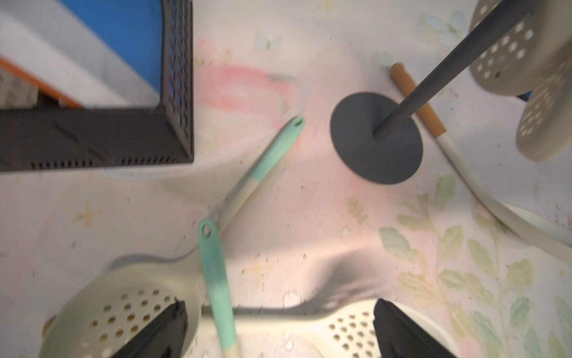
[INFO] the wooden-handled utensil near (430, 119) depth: 29.9 centimetres
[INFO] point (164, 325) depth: 7.4 centimetres
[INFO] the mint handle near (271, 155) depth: 24.8 centimetres
